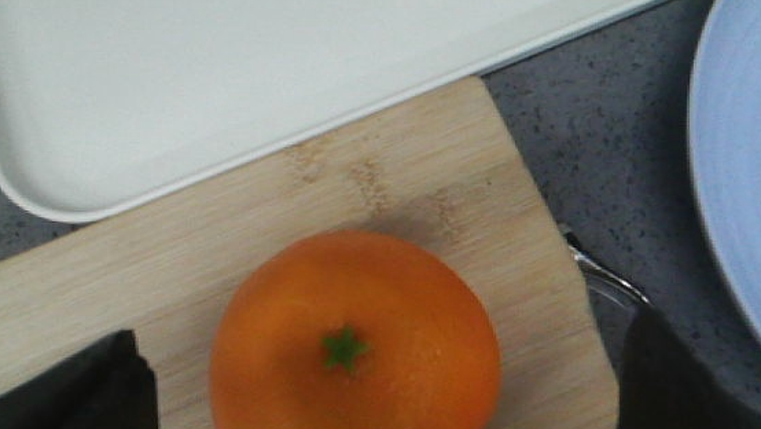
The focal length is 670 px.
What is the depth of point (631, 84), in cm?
25.1
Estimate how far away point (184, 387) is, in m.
0.208
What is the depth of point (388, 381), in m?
0.154
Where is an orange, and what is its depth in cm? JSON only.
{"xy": [353, 374], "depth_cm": 15.4}
